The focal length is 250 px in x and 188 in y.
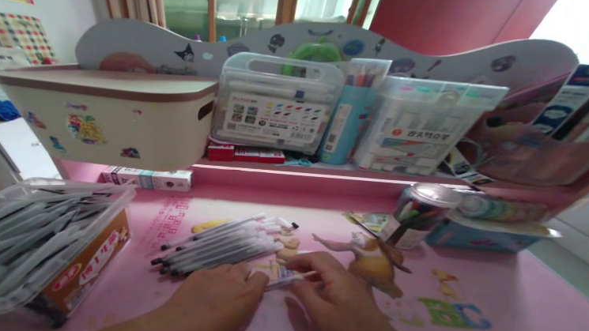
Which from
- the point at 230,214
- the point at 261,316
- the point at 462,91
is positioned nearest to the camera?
the point at 261,316

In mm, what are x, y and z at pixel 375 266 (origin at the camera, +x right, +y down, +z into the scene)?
(117, 200, 393)

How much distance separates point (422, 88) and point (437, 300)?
35.5 centimetres

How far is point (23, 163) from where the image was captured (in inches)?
26.54

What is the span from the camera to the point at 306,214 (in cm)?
48.4

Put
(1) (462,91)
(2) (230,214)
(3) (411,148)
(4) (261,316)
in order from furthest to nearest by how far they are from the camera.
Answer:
(2) (230,214) → (3) (411,148) → (1) (462,91) → (4) (261,316)

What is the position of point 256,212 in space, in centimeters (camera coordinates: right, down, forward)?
(-7.3, 11.8, 45.9)

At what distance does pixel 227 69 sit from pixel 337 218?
1.257 ft

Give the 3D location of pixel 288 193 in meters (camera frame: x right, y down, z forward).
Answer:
(-0.016, 0.085, 0.570)

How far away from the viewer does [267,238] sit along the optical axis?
1.272ft

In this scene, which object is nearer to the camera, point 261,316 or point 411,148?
point 261,316

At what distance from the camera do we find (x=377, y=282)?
0.364 m

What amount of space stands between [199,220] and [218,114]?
24.6cm

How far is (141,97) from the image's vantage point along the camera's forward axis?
8.96 inches

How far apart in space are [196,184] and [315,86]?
35.2 cm

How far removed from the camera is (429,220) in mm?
408

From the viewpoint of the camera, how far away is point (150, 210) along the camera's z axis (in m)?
0.403

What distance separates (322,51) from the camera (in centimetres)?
36.5

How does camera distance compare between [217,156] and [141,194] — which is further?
[141,194]

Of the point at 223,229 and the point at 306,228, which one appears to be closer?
the point at 223,229

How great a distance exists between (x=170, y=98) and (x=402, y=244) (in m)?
0.438

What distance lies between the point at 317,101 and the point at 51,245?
36.8cm

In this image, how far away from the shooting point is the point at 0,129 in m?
0.560
